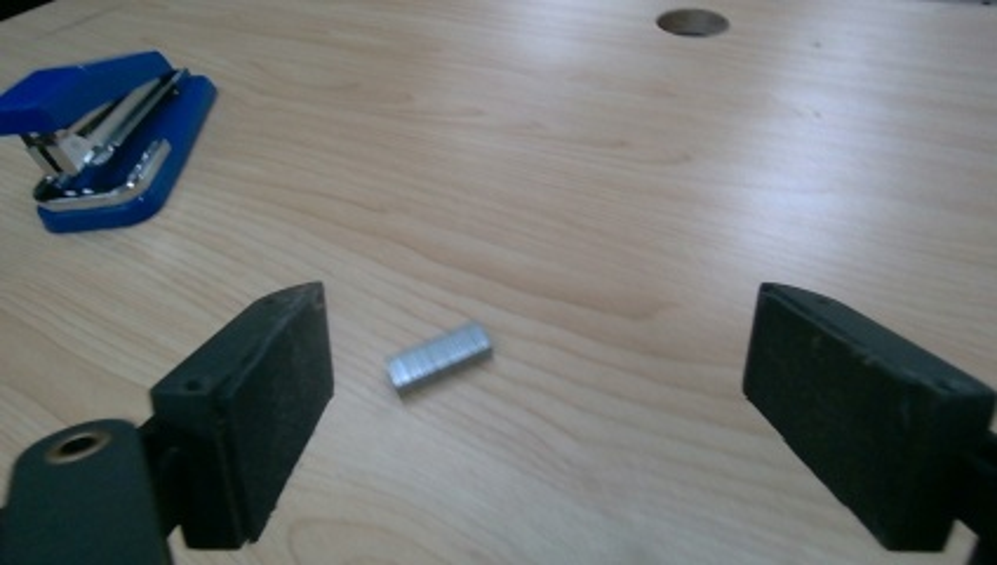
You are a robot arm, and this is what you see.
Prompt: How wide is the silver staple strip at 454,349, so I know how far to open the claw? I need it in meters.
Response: 0.014 m

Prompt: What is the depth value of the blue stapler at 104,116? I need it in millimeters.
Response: 264 mm

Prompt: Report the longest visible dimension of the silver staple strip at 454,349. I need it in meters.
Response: 0.036 m

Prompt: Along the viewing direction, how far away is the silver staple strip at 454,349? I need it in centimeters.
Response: 18.0 cm

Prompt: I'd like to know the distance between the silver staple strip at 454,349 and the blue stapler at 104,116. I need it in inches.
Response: 9.2 in

